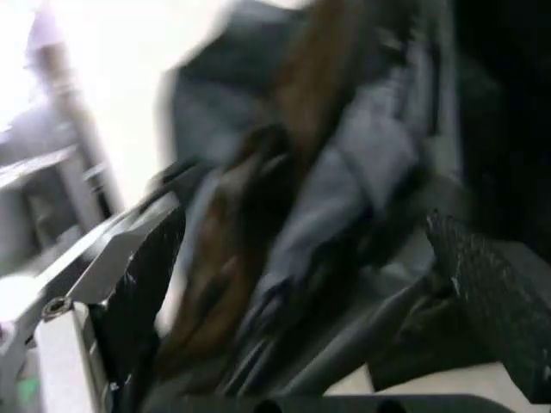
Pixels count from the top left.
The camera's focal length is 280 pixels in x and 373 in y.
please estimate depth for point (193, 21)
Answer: About 0.439 meters
